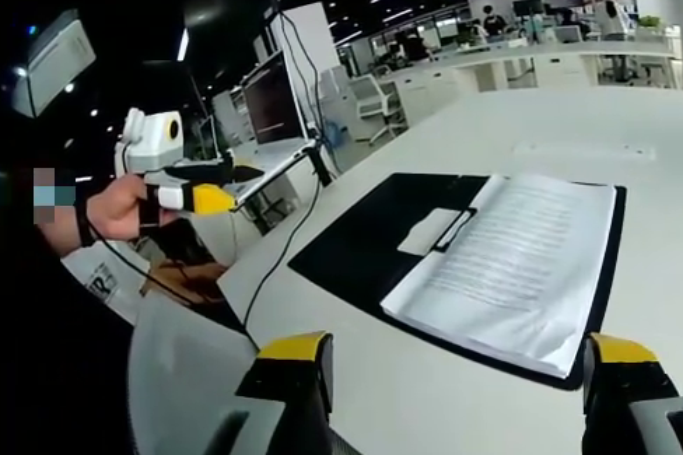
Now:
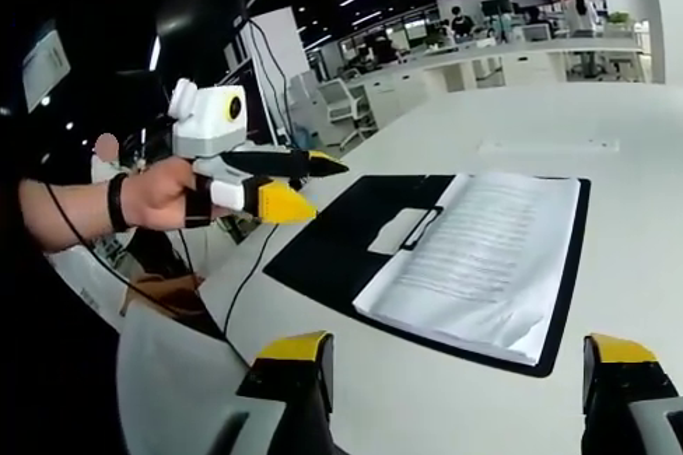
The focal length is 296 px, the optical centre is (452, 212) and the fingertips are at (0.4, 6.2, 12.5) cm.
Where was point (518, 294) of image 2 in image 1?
[552, 303]
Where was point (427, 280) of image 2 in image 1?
[459, 284]
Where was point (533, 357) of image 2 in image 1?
[565, 370]
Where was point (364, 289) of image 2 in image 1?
[393, 290]
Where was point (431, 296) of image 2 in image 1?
[463, 301]
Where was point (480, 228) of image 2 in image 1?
[514, 233]
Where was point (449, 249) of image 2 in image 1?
[483, 253]
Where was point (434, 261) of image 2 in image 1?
[467, 264]
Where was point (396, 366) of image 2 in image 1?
[421, 371]
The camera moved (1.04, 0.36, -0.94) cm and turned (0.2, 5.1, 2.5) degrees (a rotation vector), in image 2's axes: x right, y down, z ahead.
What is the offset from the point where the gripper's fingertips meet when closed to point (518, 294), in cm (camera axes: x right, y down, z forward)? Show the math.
Match in image 1: (552, 303)
Lens distortion: small
Without the rotation = (552, 303) rotated by (-0.2, -5.1, -2.5) degrees = (527, 298)
Parallax in x = 527 - 518 = 9 px, too small to triangulate
Estimated depth ~ 27.7 cm
Right of the camera ~ 6.5 cm
Down from the camera ~ 8.0 cm
From the fingertips = (right, down, depth) - fingertips = (6.5, 8.0, 27.7) - (0.4, 6.2, 12.5) = (6.1, 1.8, 15.2) cm
Between the fingers? no
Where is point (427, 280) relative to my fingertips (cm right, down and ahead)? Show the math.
Match in image 1: (459, 284)
Lens distortion: small
Without the rotation = (459, 284) rotated by (-0.2, -5.1, -2.5) degrees = (436, 285)
Parallax in x = 436 - 427 = 9 px, too small to triangulate
Estimated depth ~ 32.6 cm
Right of the camera ~ -2.8 cm
Down from the camera ~ 7.7 cm
From the fingertips = (right, down, depth) - fingertips = (-2.8, 7.7, 32.6) - (0.4, 6.2, 12.5) = (-3.2, 1.5, 20.1) cm
Between the fingers? no
